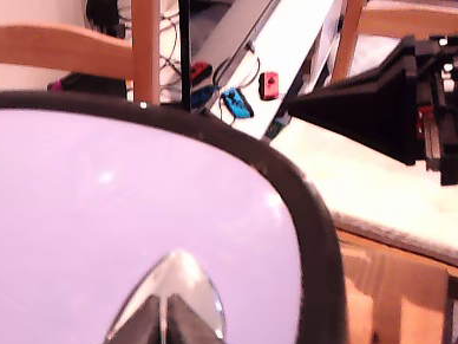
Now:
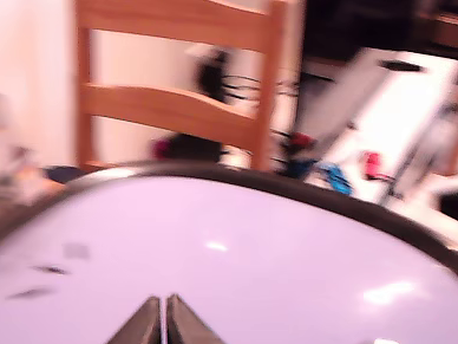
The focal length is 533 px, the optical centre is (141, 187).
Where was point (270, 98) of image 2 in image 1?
[152, 24]
